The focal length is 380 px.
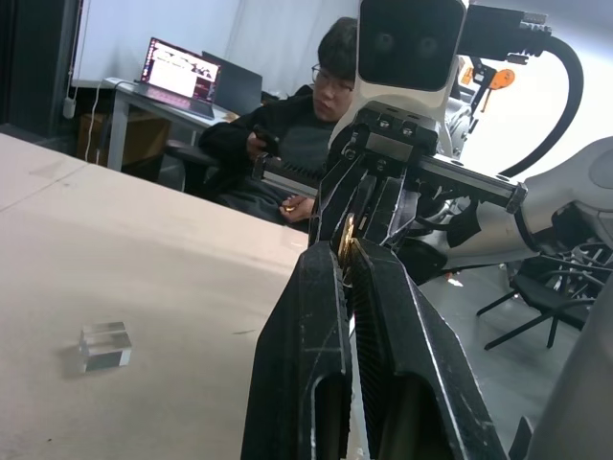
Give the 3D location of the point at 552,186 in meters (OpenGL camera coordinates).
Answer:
(0.189, 0.035, -0.291)

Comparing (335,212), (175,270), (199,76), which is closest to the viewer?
(335,212)

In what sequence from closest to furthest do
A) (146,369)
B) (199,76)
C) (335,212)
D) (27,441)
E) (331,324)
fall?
1. (331,324)
2. (335,212)
3. (27,441)
4. (146,369)
5. (199,76)

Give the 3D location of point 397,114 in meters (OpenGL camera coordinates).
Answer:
(0.039, 0.051, -0.166)

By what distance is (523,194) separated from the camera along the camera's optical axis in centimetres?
15.4

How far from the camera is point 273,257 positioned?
53.0 cm

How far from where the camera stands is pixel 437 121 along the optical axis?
0.171 metres

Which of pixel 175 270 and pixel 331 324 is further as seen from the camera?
pixel 175 270

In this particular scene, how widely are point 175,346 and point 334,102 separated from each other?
0.809 metres

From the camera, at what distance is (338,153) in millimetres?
169

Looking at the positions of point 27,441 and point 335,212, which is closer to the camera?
point 335,212

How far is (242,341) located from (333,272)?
0.977 feet

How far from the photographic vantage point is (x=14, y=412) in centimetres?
22.3

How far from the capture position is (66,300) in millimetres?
314

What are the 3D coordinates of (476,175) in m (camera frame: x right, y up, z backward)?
(0.071, 0.023, -0.159)

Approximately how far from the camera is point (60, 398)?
0.241 metres

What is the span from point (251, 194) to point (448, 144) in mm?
881

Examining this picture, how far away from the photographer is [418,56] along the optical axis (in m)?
0.146

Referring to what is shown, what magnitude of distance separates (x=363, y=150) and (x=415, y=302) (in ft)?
0.356

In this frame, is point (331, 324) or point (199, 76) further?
point (199, 76)

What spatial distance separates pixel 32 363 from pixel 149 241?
0.691 ft

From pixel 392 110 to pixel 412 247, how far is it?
197 mm

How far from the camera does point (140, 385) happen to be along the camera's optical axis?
270 millimetres
